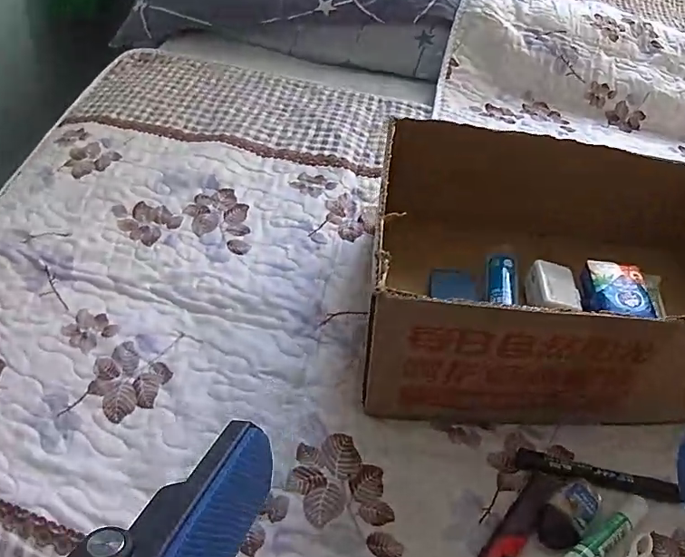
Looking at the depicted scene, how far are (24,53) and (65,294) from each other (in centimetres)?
83.9

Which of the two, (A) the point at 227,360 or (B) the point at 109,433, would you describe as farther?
(A) the point at 227,360

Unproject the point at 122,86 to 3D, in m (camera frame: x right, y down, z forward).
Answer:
(-0.300, -0.244, 0.666)

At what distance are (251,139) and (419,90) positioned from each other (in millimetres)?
267

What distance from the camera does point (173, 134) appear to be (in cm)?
59.9

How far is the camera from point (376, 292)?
0.982 feet

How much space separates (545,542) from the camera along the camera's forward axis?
1.018 ft

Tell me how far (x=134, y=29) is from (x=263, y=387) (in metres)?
0.680

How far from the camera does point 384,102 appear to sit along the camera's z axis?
27.56 inches

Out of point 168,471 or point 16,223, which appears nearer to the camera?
point 168,471

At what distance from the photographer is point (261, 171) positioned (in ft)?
1.879

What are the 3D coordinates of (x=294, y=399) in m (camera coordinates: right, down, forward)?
(-0.036, 0.084, 0.384)

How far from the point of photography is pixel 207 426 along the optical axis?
1.198 feet

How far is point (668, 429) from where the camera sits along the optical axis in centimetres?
37.1

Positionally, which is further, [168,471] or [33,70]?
[33,70]

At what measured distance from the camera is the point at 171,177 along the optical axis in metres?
0.544

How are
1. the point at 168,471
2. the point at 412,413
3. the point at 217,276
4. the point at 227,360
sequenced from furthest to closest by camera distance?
the point at 217,276
the point at 227,360
the point at 412,413
the point at 168,471

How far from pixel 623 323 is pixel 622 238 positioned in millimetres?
256

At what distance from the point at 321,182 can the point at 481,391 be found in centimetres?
29.5

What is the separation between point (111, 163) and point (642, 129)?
72.2 centimetres

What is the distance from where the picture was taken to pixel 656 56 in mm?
728

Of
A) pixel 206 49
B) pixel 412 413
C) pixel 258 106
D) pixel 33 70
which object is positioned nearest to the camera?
pixel 412 413

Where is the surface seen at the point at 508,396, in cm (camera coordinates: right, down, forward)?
(10.9, 8.0, 35.4)
